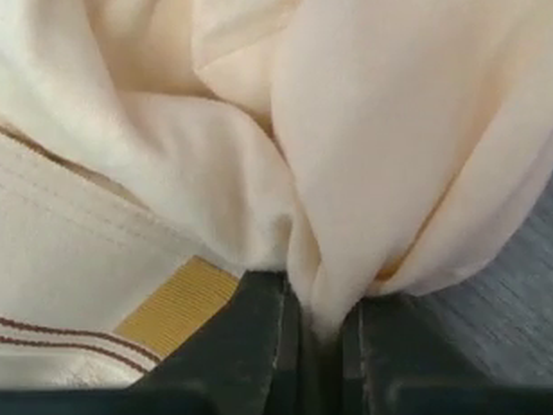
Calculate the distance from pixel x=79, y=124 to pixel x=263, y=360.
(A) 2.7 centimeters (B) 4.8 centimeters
B
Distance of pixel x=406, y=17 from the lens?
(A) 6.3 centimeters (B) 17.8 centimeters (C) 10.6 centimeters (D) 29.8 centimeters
C
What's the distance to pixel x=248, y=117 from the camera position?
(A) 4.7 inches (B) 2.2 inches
A
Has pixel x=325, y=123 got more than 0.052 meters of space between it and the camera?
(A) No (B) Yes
B
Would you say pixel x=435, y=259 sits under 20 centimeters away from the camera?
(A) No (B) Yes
B
